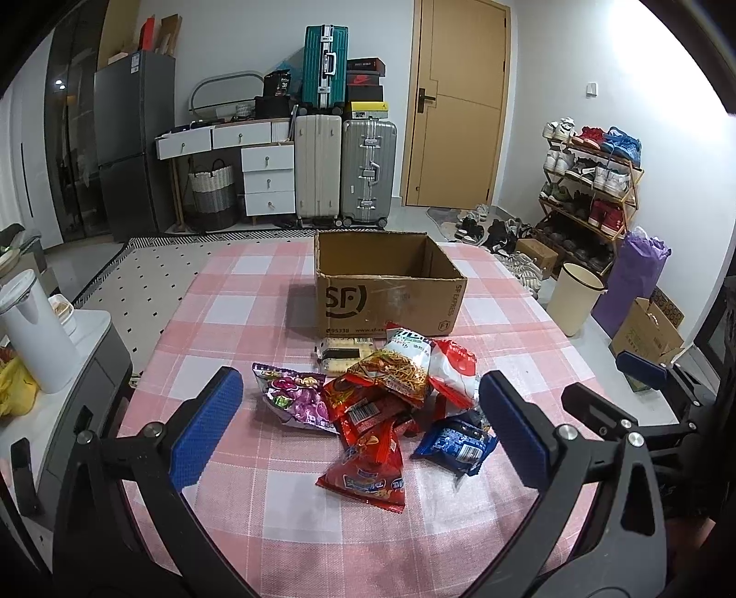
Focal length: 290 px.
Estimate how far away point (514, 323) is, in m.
0.46
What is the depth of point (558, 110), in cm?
147.2
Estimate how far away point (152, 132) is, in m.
1.37
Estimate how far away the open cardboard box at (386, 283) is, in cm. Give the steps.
True span ≈ 20.2 cm
Endpoints: (315, 283), (467, 283)
Apparent span = 467 - 315 = 152 px
Distance = focal length × true span / apparent span = 290 × 20.2 / 152 = 38.5 cm
